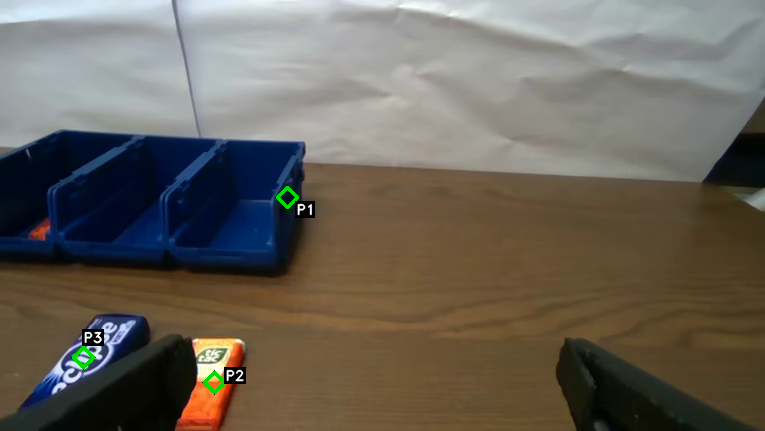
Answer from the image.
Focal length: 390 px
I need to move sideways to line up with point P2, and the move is 113 mm to the left.
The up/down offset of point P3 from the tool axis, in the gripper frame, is 132 mm down.
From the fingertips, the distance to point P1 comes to 309 mm.
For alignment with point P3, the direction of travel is left.
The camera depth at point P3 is 261 mm.
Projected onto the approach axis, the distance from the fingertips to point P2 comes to 102 mm.
